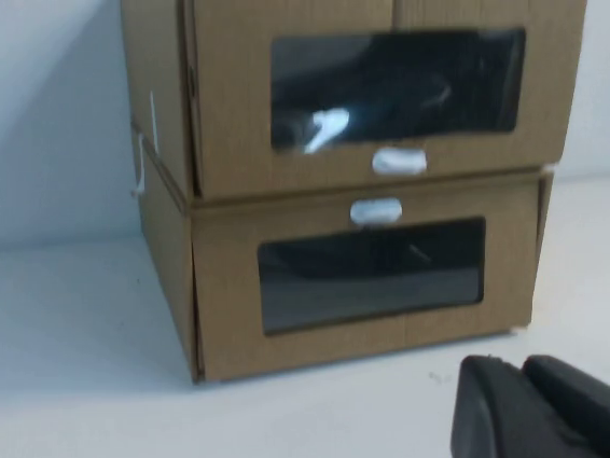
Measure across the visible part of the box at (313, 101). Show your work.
Actual size ≈ 29.5 cm
Opposite edges: (132, 101), (570, 101)
Apparent size = 570 - 132 = 438 px
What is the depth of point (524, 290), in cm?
43.8
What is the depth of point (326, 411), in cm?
37.4
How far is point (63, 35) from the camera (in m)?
0.520
